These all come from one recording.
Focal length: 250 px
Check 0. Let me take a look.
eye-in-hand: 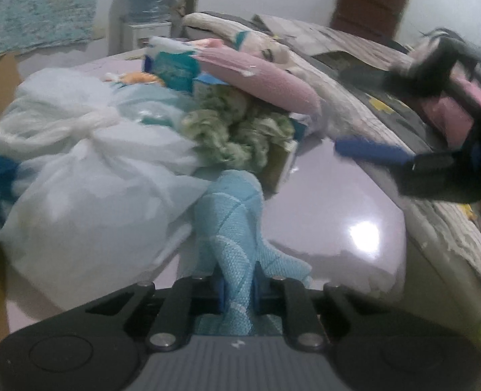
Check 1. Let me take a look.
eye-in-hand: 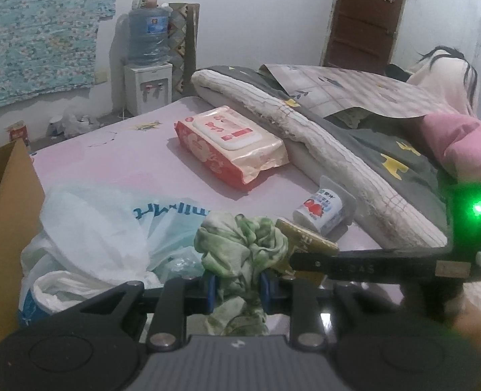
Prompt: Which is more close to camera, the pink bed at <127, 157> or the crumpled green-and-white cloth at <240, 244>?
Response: the crumpled green-and-white cloth

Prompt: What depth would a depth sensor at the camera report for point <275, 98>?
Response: 17.4 inches

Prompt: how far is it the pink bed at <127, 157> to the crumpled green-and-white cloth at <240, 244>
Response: 14.3 inches

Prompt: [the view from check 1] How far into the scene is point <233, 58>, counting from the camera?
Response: 74.6 inches

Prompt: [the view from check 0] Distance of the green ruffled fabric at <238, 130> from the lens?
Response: 8.2 inches

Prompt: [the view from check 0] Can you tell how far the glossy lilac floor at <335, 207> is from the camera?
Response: 10.2 inches

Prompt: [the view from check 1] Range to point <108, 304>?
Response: 2.9 inches

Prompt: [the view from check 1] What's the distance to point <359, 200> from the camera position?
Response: 12.9 inches

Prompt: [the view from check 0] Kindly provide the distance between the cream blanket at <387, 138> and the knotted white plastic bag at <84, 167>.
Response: 14.0 inches

